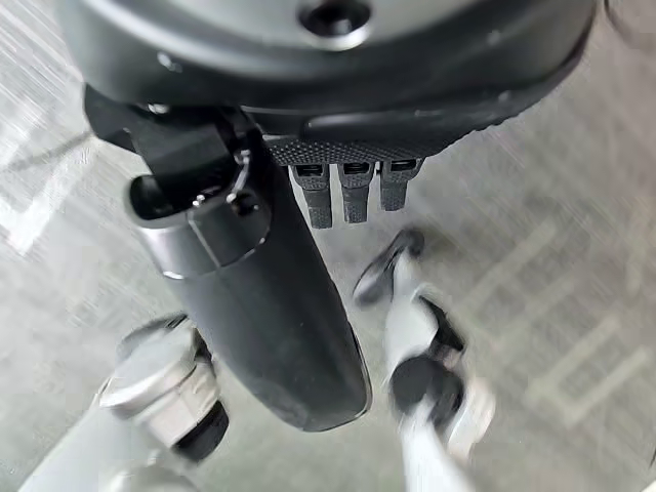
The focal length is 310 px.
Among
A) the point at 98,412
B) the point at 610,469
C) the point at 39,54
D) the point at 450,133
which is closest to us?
the point at 450,133

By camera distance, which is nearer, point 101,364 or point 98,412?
point 98,412

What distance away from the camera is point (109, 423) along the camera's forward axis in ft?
0.821

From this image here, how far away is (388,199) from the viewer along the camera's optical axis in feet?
0.502

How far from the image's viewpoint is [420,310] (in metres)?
0.437

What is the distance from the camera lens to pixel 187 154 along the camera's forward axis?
2.37 inches

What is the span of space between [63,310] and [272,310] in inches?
33.45

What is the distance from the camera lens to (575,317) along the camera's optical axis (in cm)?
69.6

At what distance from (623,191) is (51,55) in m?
1.159

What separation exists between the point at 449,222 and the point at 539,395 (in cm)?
48.9

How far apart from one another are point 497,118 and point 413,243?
570mm

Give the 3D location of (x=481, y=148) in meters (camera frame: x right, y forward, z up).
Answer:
(0.307, 0.616, 0.215)

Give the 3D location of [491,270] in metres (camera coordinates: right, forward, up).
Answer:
(0.355, 0.668, -0.030)

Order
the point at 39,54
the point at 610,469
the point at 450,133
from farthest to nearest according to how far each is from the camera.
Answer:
the point at 610,469 > the point at 39,54 > the point at 450,133

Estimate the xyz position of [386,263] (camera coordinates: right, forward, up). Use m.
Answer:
(0.122, 0.627, -0.015)

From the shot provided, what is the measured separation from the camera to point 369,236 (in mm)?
653

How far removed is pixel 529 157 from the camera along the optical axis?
61.8 cm

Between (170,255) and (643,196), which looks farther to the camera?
(643,196)

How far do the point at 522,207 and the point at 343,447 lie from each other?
693mm

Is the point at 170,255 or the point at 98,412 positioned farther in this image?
the point at 98,412

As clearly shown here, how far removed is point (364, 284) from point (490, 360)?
0.358m

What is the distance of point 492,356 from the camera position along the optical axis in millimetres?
716

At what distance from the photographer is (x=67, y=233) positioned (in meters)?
0.657
